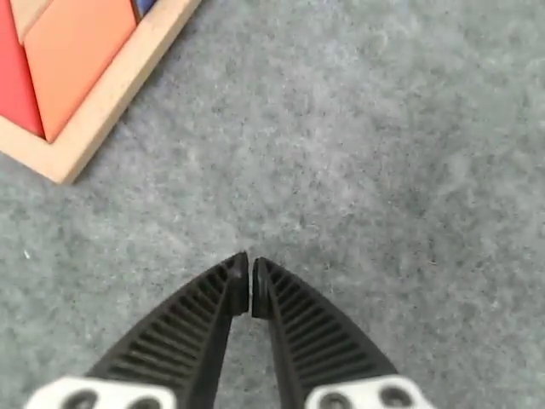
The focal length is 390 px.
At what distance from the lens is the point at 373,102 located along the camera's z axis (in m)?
0.152

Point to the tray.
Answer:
(111, 89)

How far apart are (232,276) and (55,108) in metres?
0.077

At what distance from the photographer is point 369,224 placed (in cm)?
14.7

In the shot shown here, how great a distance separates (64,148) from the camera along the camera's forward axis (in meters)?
0.123

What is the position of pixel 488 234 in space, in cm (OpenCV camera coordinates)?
(8.6, 1.4, 15.3)

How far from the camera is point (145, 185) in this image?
136 mm

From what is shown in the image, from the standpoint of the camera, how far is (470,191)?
6.04 inches

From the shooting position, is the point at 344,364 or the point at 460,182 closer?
the point at 344,364

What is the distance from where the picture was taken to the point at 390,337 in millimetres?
143

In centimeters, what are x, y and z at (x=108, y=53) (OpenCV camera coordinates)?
(-5.2, -4.8, 12.7)

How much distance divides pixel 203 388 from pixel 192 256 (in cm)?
5.7

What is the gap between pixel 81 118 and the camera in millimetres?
125

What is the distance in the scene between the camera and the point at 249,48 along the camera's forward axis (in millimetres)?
147

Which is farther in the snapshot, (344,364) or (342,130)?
(342,130)

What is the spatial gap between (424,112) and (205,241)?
0.099 metres

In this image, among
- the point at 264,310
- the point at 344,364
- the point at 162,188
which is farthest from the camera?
the point at 162,188

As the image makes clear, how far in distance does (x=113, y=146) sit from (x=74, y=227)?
31 millimetres
